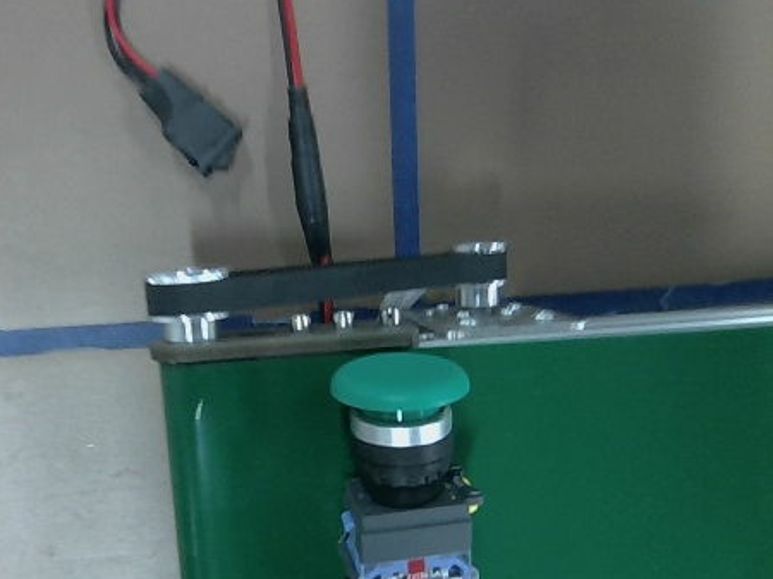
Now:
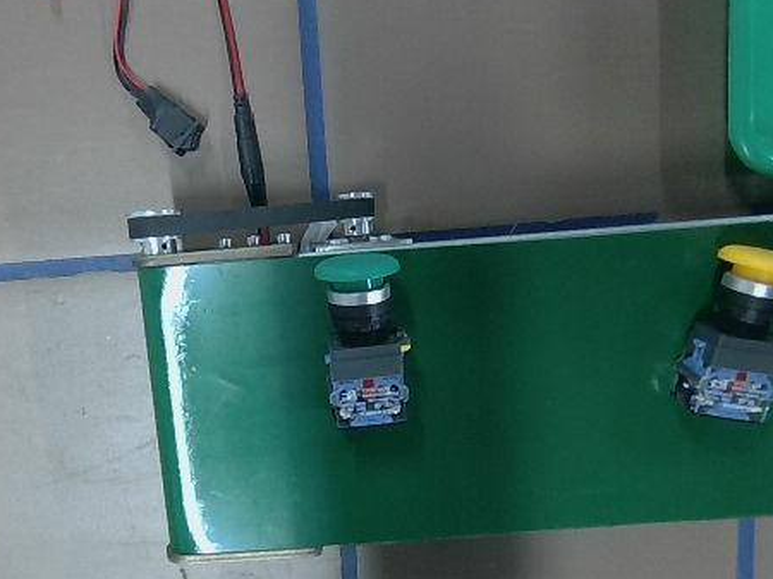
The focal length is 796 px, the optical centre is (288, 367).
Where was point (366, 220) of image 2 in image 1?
[495, 286]
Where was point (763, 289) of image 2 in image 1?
out of view
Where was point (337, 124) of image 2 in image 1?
[438, 134]
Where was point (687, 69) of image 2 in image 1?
out of view
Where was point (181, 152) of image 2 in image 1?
[207, 171]
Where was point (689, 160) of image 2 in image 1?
out of view
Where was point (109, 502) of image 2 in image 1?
out of view
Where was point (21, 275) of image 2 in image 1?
out of view
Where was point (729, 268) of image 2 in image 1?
out of view
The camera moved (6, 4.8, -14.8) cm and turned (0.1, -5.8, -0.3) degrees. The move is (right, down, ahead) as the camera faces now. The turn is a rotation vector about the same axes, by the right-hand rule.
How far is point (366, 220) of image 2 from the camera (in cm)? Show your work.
Same point in image 1: (495, 286)
Lens distortion: small
With the camera's turn undone = (495, 286) rotated by (-0.1, 5.8, 0.3) degrees = (584, 286)
Parallax in x = 584 − 366 = 218 px
Pixels from centre = 584 − 288 = 296 px
Depth = (focal length × move right − pixels from centre × move ahead) / parallax = (796 × 6 − 296 × (-14.8)) / 218 = (4776 − (-4380.8)) / 218 = 9156.8 / 218 = 42.0 cm
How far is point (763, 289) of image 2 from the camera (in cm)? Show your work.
Same point in image 1: out of view, so can't triangulate
Depth by eye ≈ 36.7 cm
